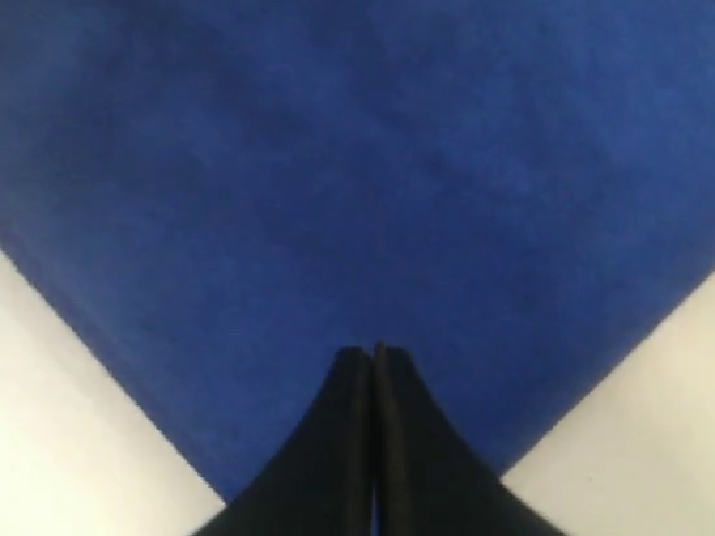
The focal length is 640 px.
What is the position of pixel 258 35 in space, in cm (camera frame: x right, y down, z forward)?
(-3.0, -6.9, 18.9)

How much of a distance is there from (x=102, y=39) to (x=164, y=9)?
1.9cm

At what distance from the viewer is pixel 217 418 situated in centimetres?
19.2

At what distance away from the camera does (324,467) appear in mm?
80

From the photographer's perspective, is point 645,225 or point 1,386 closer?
point 1,386

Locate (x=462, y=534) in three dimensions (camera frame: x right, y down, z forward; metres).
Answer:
(0.010, 0.026, 0.066)

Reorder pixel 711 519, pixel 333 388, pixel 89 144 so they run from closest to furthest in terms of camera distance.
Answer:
pixel 333 388 < pixel 89 144 < pixel 711 519

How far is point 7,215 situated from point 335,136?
0.09 m

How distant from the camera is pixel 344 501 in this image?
72 mm

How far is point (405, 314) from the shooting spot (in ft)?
0.68

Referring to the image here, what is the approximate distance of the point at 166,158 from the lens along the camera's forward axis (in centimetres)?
18.5

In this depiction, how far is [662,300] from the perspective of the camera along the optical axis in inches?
9.16

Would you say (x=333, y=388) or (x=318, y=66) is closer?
(x=333, y=388)

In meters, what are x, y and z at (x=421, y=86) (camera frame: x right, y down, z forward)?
(0.021, -0.058, 0.204)

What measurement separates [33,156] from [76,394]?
0.233 feet

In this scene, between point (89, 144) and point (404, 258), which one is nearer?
point (89, 144)

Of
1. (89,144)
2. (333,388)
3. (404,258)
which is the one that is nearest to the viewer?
(333,388)

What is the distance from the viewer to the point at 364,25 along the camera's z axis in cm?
19.8

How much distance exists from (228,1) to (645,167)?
0.15m

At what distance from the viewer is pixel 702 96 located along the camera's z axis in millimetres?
232

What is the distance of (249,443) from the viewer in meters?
0.20

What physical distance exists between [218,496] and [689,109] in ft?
0.68

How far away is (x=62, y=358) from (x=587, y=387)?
17.1 centimetres
